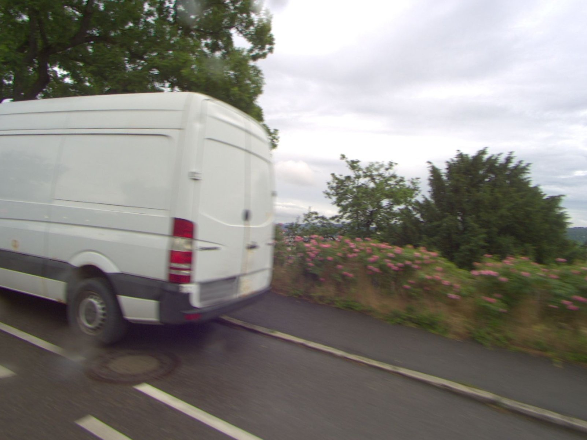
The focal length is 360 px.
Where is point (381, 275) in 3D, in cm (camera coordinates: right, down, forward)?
(173, 104, 710)

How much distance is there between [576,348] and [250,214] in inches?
183

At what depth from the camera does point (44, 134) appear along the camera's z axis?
4.14 m

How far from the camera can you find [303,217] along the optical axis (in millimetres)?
26181

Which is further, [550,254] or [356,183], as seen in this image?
[356,183]

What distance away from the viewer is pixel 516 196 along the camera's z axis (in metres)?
12.0

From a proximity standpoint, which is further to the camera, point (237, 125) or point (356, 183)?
point (356, 183)

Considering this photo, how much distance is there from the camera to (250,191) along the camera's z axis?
4190 mm

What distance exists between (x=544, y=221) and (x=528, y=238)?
1.11 meters

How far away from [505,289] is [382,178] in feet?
64.8

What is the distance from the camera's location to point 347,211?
77.6ft

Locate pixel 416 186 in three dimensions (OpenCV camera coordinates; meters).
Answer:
(7.85, -2.05, 23.19)

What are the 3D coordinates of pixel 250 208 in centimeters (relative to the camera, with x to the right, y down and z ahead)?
(-50, -12, 420)

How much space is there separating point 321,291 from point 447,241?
7.03 m

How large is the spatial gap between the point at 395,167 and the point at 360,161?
7.64ft

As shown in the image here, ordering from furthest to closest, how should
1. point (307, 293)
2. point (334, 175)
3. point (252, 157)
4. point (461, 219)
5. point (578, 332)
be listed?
point (334, 175)
point (461, 219)
point (307, 293)
point (578, 332)
point (252, 157)

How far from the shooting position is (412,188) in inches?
943

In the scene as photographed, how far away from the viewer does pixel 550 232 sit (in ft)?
38.9

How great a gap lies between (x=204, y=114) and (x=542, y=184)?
12.0 metres

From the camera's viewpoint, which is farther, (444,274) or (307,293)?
(307,293)

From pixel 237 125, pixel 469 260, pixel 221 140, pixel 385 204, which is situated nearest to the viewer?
pixel 221 140

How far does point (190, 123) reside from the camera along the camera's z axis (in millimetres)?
3421

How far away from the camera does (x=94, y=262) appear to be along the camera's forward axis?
3619mm
